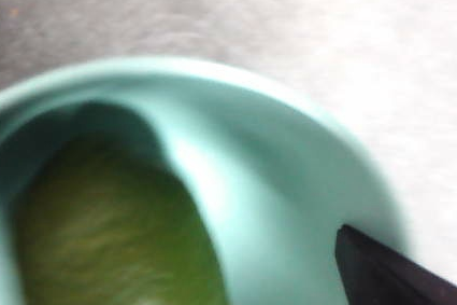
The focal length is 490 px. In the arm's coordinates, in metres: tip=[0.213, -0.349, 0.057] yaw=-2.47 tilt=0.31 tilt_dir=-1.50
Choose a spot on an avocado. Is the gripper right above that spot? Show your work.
Avocado: at (125, 287)
Where the gripper would land: (168, 241)
Error right in the image ≈ -0.012 m
Error up in the image ≈ -0.006 m
Image right, in the arm's axes = (cos(yaw), sin(yaw)) = (cos(-2.47), sin(-2.47)) = (-0.783, -0.622)
Image up, in the arm's axes = (-sin(yaw), cos(yaw)) = (0.622, -0.783)
Move = error right · image right + error up · image up = -0.012 · (-0.783, -0.622) + (-0.006) · (0.622, -0.783) = (0.006, 0.012) m
Target = tip + move = (0.213, -0.349) + (0.006, 0.012) = (0.219, -0.337) m
Length of the move = √(0.006² + 0.012²) = 0.013 m
Lined up (within 0.02 m)? 0.013 < 0.02, so yes
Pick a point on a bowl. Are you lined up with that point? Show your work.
Bowl: at (285, 190)
Where the gripper would land: (168, 241)
Error right in the image ≈ 0.040 m
Error up in the image ≈ 0.007 m
Image right, in the arm's axes = (cos(yaw), sin(yaw)) = (cos(-2.47), sin(-2.47)) = (-0.783, -0.622)
Image up, in the arm's axes = (-sin(yaw), cos(yaw)) = (0.622, -0.783)
Move = error right · image right + error up · image up = 0.040 · (-0.783, -0.622) + 0.007 · (0.622, -0.783) = (-0.027, -0.030) m
Target = tip + move = (0.213, -0.349) + (-0.027, -0.030) = (0.186, -0.379) m
Length of the move = √((-0.027)² + (-0.030)²) = 0.040 m
Lined up (within 0.02 m)? 0.040 ≥ 0.02, so no
